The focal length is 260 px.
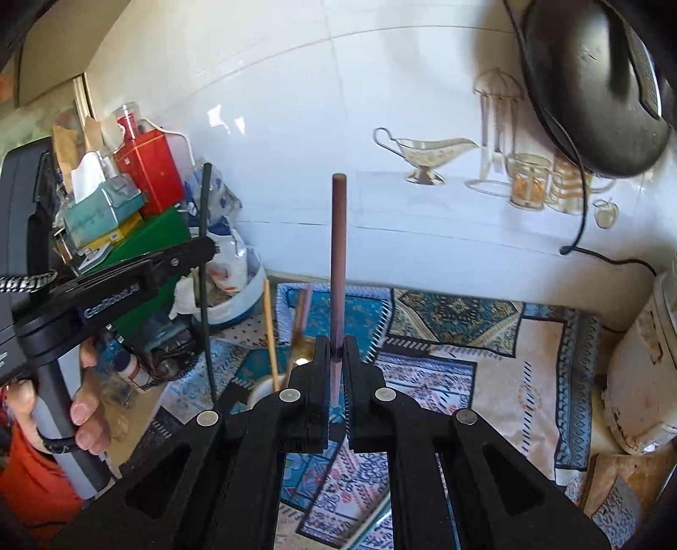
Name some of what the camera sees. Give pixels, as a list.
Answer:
- brown stick [338,254]

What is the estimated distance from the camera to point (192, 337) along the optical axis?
451 millimetres

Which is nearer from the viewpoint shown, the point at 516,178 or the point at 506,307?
the point at 516,178

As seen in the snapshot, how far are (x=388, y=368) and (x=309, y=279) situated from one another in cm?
24.5

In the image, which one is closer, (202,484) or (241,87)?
(202,484)

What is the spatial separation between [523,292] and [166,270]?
468 millimetres

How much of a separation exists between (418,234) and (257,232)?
32.0cm

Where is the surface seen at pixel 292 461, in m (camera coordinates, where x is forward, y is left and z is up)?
(0.308, 0.056, -0.263)

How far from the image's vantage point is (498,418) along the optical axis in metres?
0.29

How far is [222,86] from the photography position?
12.51 inches

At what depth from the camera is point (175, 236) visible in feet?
1.68

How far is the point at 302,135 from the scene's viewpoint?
1.117ft

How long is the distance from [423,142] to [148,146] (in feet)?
1.77

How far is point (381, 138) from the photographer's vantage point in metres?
0.30

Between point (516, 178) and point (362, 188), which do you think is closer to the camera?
point (516, 178)

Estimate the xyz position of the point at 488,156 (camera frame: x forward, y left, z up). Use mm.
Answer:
(252, -193, 152)

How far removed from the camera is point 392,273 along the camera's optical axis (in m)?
0.45

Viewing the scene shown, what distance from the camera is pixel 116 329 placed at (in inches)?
16.50
